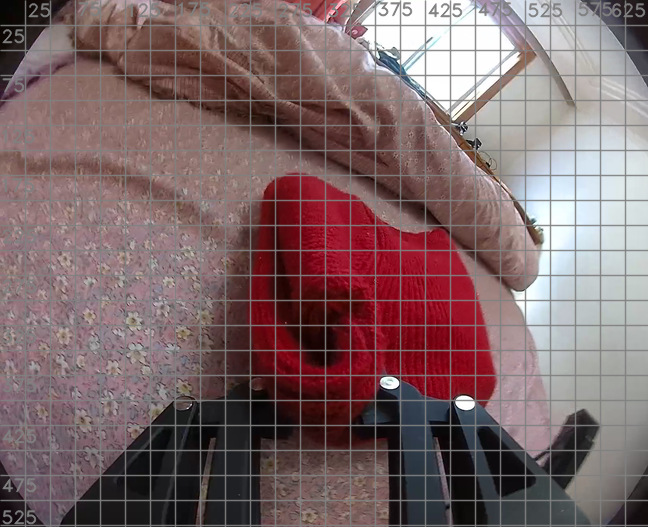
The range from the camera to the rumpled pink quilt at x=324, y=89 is 268 millimetres.
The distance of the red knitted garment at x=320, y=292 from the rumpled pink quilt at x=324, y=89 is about 309 millimetres.
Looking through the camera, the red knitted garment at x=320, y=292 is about 90 millimetres away.
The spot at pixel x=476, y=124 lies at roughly 1883 millimetres from the camera.
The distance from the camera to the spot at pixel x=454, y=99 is 1837 millimetres.
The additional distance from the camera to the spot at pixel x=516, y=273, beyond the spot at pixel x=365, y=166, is 259 millimetres.
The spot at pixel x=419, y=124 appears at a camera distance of 330 millimetres.
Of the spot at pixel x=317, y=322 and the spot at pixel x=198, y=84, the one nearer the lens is the spot at pixel x=317, y=322.
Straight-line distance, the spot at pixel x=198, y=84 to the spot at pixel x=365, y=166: 292 millimetres.
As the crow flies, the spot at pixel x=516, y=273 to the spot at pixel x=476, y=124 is 2195 millimetres.
